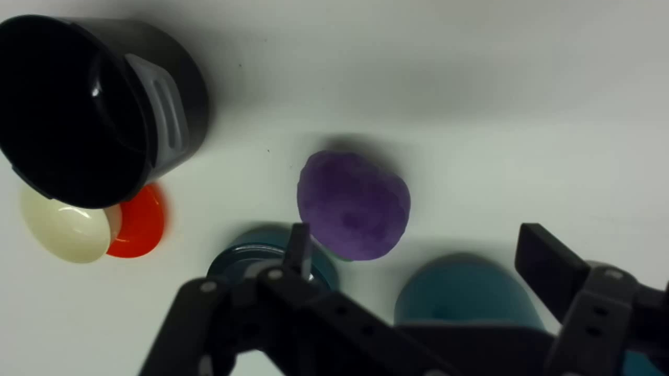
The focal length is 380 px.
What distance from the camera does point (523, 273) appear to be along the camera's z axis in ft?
0.502

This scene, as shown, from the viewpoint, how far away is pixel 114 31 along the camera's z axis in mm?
216

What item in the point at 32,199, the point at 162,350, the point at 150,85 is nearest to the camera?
the point at 162,350

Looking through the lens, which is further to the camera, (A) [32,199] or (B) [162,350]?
(A) [32,199]

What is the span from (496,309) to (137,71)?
0.257 metres

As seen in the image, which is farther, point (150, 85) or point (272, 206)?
point (272, 206)

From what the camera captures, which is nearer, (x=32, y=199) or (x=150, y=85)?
(x=150, y=85)

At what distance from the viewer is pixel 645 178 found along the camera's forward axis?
264 mm

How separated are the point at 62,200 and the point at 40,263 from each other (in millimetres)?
199

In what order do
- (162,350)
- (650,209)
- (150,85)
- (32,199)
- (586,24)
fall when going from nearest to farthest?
1. (162,350)
2. (150,85)
3. (586,24)
4. (650,209)
5. (32,199)

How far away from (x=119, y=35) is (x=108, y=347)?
35.5 cm

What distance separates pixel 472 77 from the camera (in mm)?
255

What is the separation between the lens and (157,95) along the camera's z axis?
20.8 cm

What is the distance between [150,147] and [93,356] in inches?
13.64

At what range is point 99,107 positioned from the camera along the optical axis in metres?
0.301

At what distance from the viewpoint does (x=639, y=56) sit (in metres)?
0.236

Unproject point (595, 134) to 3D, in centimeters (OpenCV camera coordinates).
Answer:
(17.4, -3.7, 25.8)

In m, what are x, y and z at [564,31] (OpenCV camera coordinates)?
(0.140, -0.098, 0.236)

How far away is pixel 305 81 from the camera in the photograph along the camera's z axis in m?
0.273

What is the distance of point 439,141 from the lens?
0.276m

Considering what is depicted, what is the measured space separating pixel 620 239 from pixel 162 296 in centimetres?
39.9

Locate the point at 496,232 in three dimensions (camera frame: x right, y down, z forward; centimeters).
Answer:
(12.4, 3.3, 29.7)

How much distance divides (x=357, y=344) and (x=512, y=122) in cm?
23.0
